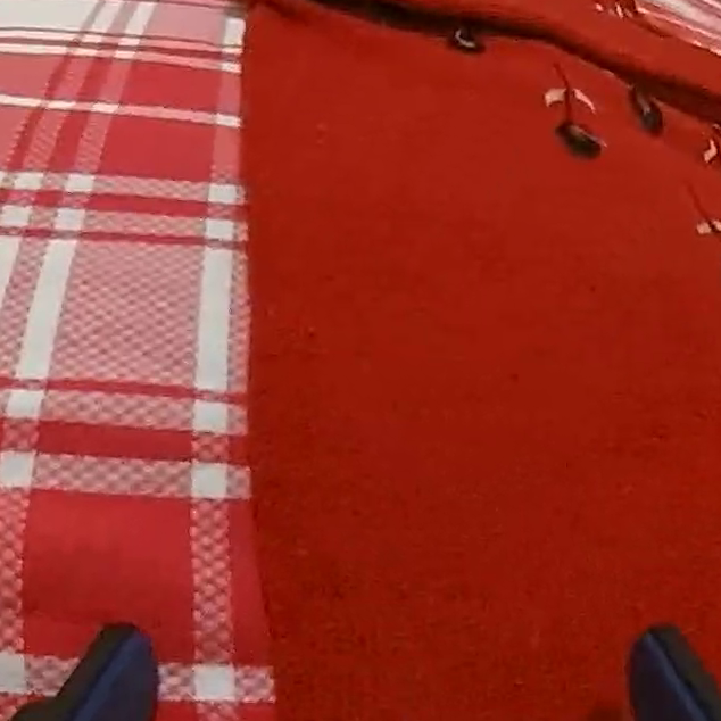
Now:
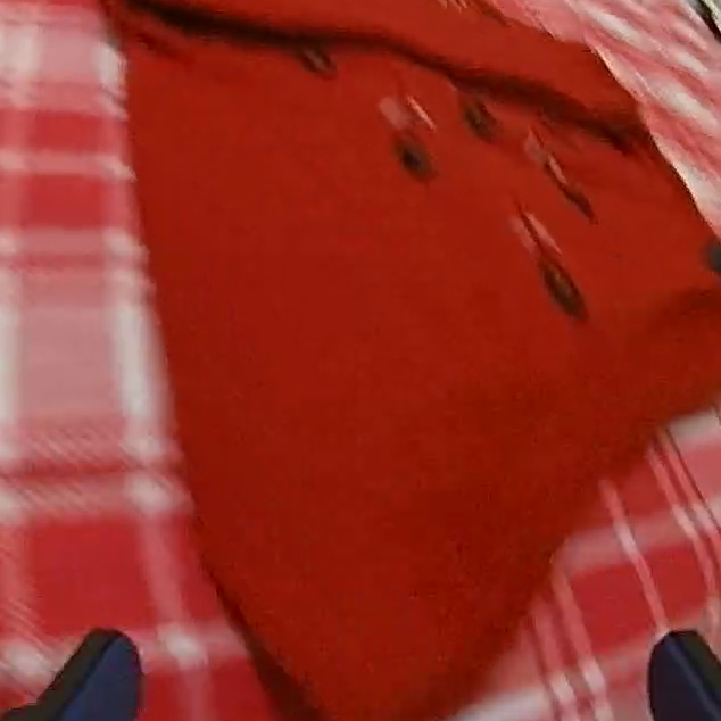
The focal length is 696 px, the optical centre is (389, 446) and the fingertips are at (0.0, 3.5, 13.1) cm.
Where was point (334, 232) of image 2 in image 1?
[478, 199]
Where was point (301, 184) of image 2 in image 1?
[441, 149]
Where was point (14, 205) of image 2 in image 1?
[98, 151]
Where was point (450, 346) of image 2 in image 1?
[615, 333]
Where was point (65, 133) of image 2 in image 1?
[169, 89]
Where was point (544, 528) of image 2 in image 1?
out of view
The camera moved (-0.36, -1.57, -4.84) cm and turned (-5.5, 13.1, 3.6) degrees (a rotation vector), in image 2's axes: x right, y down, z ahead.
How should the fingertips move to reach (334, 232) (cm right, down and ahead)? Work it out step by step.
Same point in image 1: (478, 199)
Lens distortion: small
With the camera's turn undone = (478, 199) rotated by (5.5, -13.1, -3.6) degrees = (300, 121)
Disparity in y = 121 − 232 = -111 px
Pixels from centre = 121 − 446 = -325 px
Depth = (focal length × move down − pixels from centre × move ahead) ÷ disparity = (696 × (-1.57) − (-325) × (-4.84)) ÷ (-111) = (-1092.72 − 1573) ÷ (-111) = -2665.72 ÷ (-111) = 24.0 cm
Right of the camera ≈ -1.9 cm
Down from the camera ≈ -7.7 cm
Offset = (right, down, depth) − fingertips = (-1.9, -7.7, 24.0) − (0.0, 3.5, 13.1) = (-1.9, -11.2, 10.9) cm
If I closed now, would that point be between the fingertips? no
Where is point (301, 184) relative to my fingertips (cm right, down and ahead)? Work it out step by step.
Same point in image 1: (441, 149)
Lens distortion: noticeable, but triangulation still works here
With the camera's turn undone = (441, 149) rotated by (5.5, -13.1, -3.6) degrees = (257, 64)
Disparity in y = 64 − 184 = -120 px
Pixels from centre = 64 − 446 = -382 px
Depth = (focal length × move down − pixels from centre × move ahead) ÷ disparity = (696 × (-1.57) − (-382) × (-4.84)) ÷ (-120) = (-1092.72 − 1848.88) ÷ (-120) = -2941.6 ÷ (-120) = 24.5 cm
Right of the camera ≈ -3.2 cm
Down from the camera ≈ -9.8 cm
Offset = (right, down, depth) − fingertips = (-3.2, -9.8, 24.5) − (0.0, 3.5, 13.1) = (-3.2, -13.3, 11.4) cm
If I closed now, would that point be between the fingertips? no
